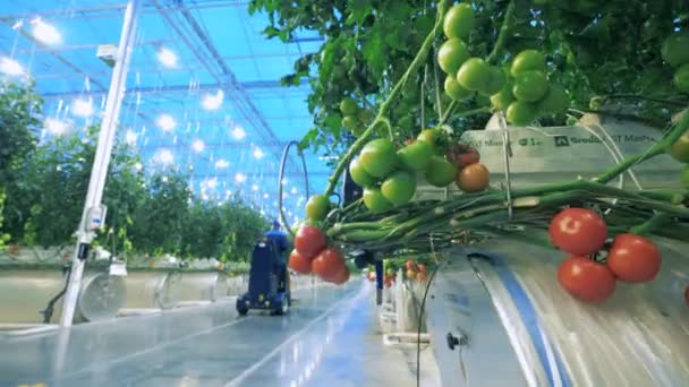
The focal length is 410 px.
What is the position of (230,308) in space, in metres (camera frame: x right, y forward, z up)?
(-2.61, 9.35, -2.63)

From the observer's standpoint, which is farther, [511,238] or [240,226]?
[240,226]

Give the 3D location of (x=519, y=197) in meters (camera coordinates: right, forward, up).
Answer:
(0.24, 0.55, -0.01)

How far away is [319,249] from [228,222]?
10956mm

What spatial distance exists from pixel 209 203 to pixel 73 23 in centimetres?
494

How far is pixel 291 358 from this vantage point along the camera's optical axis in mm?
4105

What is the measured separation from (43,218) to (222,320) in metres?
3.07

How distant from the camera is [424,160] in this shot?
54 cm

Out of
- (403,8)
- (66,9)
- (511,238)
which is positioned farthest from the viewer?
(66,9)

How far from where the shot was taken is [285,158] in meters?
0.84

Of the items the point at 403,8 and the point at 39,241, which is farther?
the point at 39,241

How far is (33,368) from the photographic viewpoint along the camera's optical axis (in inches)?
127

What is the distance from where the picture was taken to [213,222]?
33.5 ft

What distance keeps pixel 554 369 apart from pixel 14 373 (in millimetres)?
3901

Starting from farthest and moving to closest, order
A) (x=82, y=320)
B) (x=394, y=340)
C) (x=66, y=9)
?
(x=66, y=9), (x=82, y=320), (x=394, y=340)

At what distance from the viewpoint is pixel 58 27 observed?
28.8 ft

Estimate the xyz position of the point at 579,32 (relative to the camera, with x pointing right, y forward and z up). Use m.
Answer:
(0.43, 0.75, 0.30)

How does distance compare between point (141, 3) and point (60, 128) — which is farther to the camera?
point (60, 128)

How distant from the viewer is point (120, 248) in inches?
261

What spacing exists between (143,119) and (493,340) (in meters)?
15.5

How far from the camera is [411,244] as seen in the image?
0.74 meters

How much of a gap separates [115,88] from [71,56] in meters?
5.93

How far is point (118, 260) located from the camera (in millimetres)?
6059
